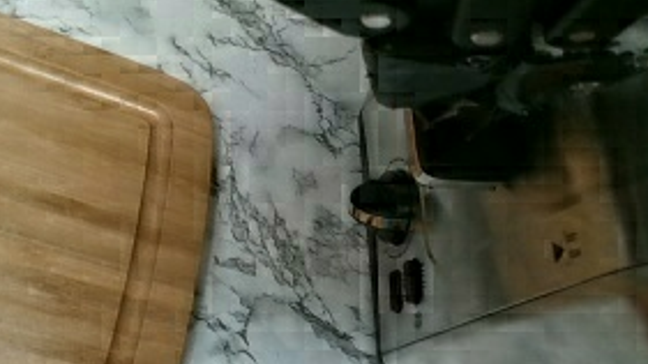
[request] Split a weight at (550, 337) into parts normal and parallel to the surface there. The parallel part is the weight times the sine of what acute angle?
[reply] 87 deg.
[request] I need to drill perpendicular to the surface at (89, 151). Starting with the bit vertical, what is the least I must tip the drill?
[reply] 0 deg.
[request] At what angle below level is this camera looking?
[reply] 62 deg.
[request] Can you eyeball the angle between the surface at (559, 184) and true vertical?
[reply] 11 deg.
